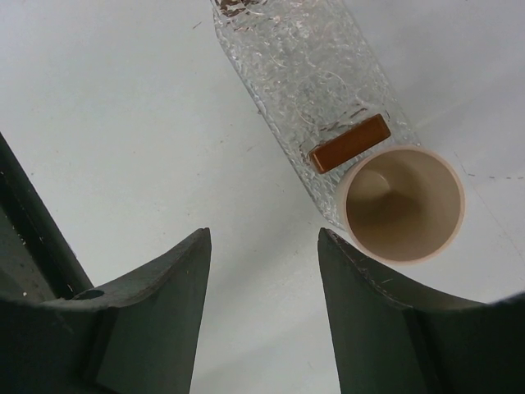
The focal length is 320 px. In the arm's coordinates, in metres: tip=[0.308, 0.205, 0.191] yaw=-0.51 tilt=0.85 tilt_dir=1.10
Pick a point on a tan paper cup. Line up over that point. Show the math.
Tan paper cup: at (399, 199)
Spot straight below the gripper: (274, 209)
Offset right in the image: about 0.114 m
Offset up in the image: about 0.011 m
Image right, in the arm's axes = (cos(yaw), sin(yaw)) = (cos(-0.51), sin(-0.51)) = (0.873, -0.488)
Image up, in the arm's axes = (-sin(yaw), cos(yaw)) = (0.488, 0.873)
Move = offset right * image right + offset up * image up = 0.114 * (0.873, -0.488) + 0.011 * (0.488, 0.873) = (0.105, -0.046) m
New position = tip + move = (0.308, 0.205) + (0.105, -0.046) = (0.413, 0.159) m
Length of the move = sqrt(0.105^2 + (-0.046)^2) = 0.115 m
Lined up to begin with (within 0.02 m)? 0.115 >= 0.02, so no
